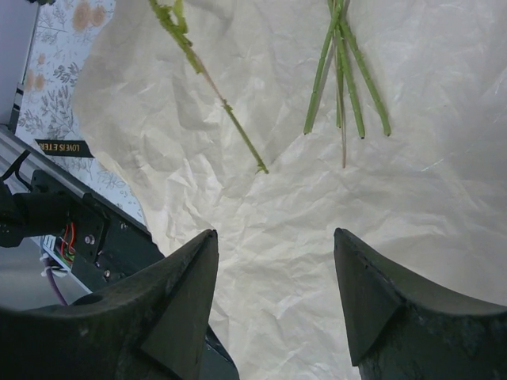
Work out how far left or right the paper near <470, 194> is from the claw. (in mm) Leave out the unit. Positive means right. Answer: 150
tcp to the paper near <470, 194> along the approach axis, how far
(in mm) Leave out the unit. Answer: 87
